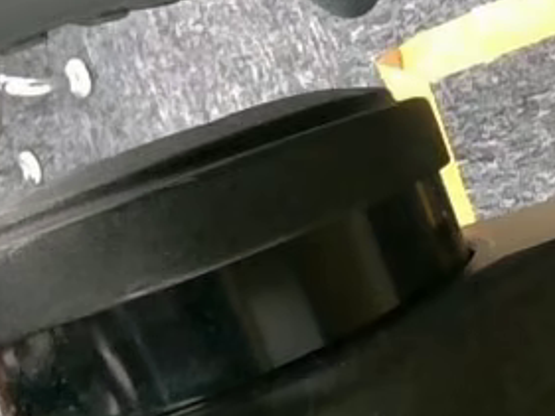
I'm trying to tell which is farther from the camera, the spot at pixel column 141, row 119 or the spot at pixel column 162, row 271.
=> spot at pixel column 141, row 119
I'm trying to tell which is farther from the camera, the spot at pixel column 127, row 135 or the spot at pixel column 81, row 273.
=> spot at pixel column 127, row 135
I'm trying to tell which is farther from the camera, the spot at pixel column 496, row 286 or the spot at pixel column 370, row 54.
=> spot at pixel column 370, row 54
